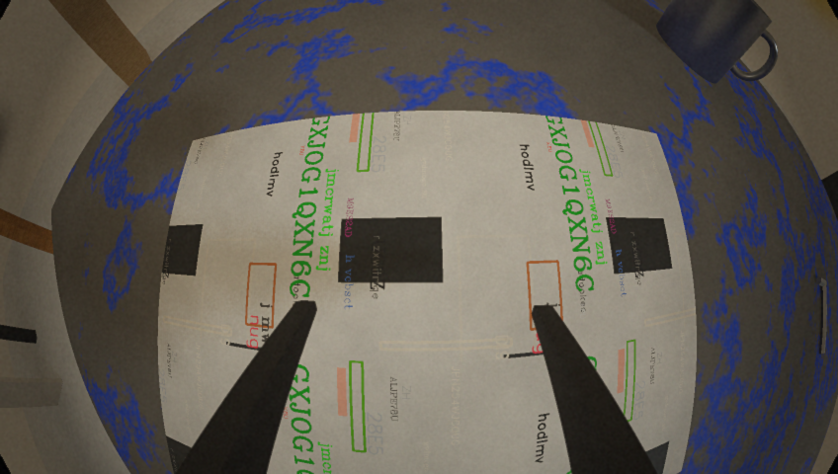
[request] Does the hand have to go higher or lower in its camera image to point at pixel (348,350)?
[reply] Down.
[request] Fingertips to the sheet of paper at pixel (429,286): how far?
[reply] Roughly 3.1 centimeters.
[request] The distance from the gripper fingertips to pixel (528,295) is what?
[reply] Roughly 5.2 centimeters.
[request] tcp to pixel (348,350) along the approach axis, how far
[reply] Roughly 1.0 centimeters.
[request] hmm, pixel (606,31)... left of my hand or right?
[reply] Right.
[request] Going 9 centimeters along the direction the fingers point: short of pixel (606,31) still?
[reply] Yep.
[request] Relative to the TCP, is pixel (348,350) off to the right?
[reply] Nope.
